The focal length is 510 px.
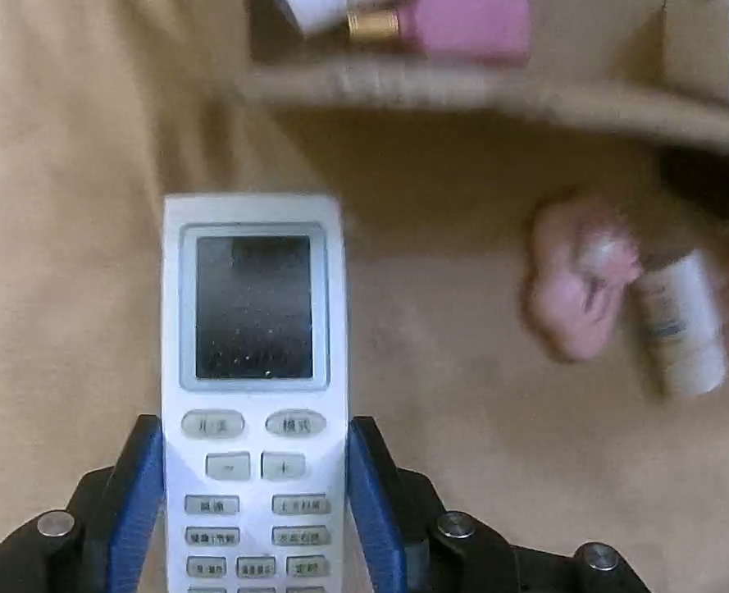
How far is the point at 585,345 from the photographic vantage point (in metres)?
0.157

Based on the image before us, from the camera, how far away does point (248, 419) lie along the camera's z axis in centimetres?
10.7

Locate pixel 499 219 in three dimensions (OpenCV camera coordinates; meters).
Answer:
(0.044, -0.024, 0.158)

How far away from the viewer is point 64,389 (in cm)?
13.2

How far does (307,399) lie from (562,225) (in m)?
0.099

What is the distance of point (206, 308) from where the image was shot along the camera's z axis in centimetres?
10.7

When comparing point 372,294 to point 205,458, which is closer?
point 205,458

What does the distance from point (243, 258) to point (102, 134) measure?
7.4cm

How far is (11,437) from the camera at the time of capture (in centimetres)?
12.6

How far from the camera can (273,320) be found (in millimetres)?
110

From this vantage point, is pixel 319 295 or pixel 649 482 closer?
pixel 319 295

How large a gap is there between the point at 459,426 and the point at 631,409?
0.072 meters

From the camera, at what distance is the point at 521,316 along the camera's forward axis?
0.523ft

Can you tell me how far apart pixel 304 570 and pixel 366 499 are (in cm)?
3.6

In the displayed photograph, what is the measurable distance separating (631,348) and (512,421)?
55mm

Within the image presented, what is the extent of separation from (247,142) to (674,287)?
15.7cm

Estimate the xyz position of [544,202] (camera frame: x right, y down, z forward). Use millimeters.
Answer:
(62, -31, 161)

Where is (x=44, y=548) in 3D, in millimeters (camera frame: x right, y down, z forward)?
(-49, 42, 62)

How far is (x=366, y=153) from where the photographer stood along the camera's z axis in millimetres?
152

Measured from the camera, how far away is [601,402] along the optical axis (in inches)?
6.50
